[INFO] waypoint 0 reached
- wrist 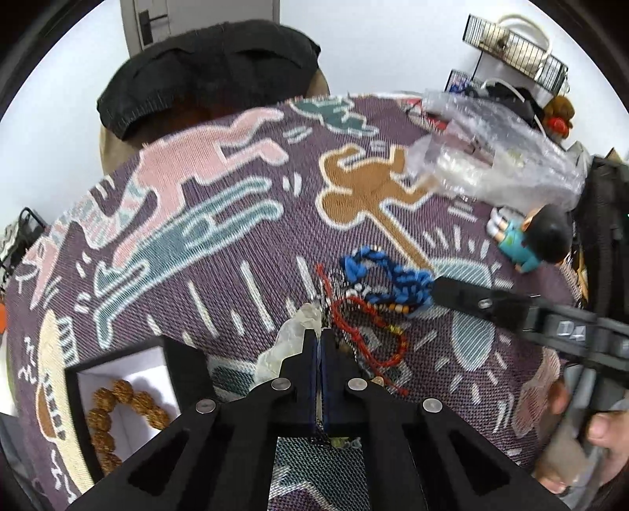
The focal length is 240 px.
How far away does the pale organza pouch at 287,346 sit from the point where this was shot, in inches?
5.7

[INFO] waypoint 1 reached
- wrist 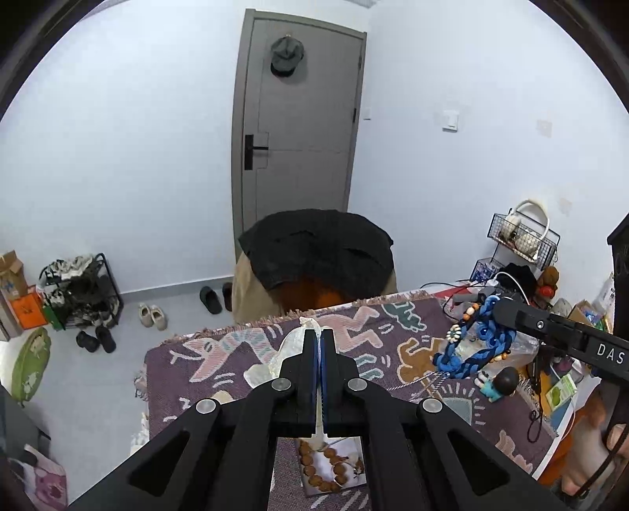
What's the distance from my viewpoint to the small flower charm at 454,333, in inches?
5.7

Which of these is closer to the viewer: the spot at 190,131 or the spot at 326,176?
spot at 190,131

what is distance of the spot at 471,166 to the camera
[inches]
32.6

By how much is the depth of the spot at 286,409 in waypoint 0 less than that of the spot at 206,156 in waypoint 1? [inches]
46.9

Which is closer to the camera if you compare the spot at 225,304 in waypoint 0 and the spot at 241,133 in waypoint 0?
spot at 225,304 in waypoint 0

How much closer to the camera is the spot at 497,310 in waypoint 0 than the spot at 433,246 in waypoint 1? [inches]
41.2

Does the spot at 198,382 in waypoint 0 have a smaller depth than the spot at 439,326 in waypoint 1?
yes

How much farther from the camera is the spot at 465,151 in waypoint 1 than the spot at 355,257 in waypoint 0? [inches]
25.4

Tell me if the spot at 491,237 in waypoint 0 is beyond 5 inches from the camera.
yes

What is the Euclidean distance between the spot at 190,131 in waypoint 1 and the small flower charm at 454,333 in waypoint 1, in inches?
62.3

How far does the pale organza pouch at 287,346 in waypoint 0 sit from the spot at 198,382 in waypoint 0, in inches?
2.4

